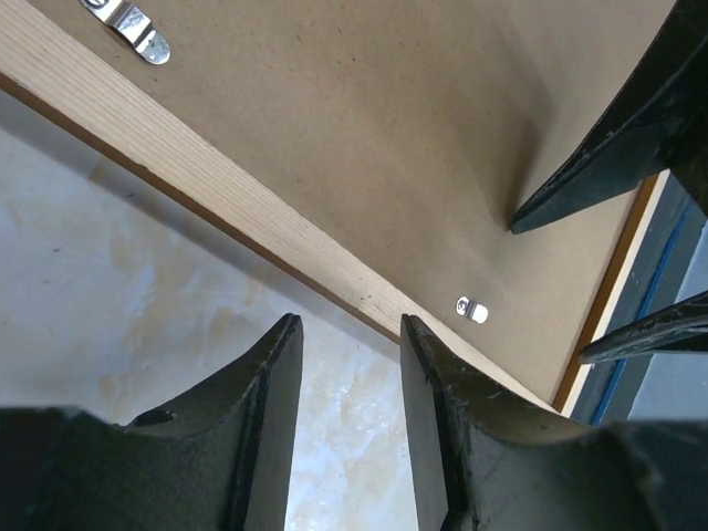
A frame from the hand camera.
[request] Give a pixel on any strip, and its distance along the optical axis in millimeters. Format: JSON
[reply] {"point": [205, 177], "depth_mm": 122}
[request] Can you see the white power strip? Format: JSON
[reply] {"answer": false}
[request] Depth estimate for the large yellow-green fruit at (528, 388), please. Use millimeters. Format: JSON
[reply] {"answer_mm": null}
